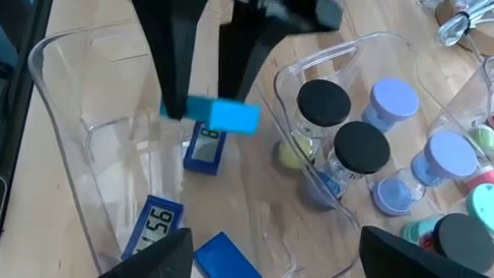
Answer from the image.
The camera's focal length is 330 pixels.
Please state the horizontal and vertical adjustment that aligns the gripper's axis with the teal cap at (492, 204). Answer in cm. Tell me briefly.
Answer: You'd move 18.3 centimeters right and 5.2 centimeters down.
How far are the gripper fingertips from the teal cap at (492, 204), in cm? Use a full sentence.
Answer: The teal cap at (492, 204) sits 23.9 centimeters from the gripper's fingertips.
